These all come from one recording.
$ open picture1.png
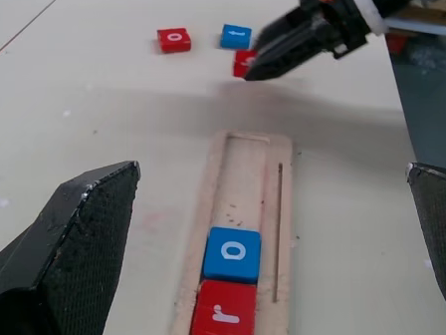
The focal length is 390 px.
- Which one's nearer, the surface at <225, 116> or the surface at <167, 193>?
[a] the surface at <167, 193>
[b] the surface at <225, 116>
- [a] the surface at <167, 193>
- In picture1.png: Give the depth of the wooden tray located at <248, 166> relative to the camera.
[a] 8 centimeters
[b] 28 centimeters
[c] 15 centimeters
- [b] 28 centimeters
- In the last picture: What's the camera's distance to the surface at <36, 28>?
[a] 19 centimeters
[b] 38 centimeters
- [b] 38 centimeters
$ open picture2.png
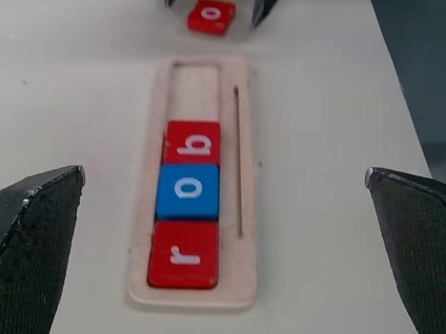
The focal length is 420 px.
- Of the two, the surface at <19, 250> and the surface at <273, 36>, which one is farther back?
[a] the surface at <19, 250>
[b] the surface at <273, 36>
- [b] the surface at <273, 36>
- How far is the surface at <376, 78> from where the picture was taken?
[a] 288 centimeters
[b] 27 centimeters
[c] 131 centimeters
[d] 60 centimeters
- [b] 27 centimeters
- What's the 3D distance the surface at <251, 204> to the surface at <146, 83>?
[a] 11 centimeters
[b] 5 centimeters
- [a] 11 centimeters
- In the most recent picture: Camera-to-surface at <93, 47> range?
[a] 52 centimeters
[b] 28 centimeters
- [b] 28 centimeters
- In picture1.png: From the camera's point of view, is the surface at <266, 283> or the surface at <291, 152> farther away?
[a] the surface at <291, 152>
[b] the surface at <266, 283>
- [a] the surface at <291, 152>
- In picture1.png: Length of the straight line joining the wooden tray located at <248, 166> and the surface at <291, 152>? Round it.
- 4 centimeters
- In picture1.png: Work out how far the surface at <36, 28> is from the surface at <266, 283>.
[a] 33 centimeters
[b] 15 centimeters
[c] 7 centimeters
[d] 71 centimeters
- [a] 33 centimeters
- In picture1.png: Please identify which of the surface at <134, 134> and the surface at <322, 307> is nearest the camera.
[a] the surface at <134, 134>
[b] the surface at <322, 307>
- [b] the surface at <322, 307>
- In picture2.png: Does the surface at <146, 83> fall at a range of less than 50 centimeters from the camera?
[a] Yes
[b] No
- [a] Yes
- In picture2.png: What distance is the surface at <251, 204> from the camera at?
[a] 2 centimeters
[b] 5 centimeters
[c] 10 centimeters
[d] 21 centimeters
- [d] 21 centimeters
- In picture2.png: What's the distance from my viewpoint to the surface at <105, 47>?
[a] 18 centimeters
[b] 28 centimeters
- [b] 28 centimeters
